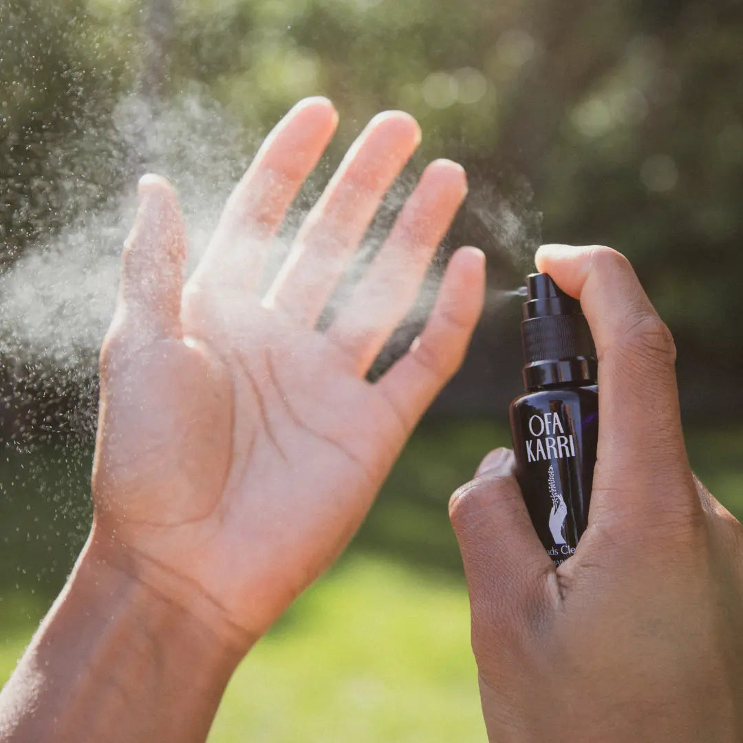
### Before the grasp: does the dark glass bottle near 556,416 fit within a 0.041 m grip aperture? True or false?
True

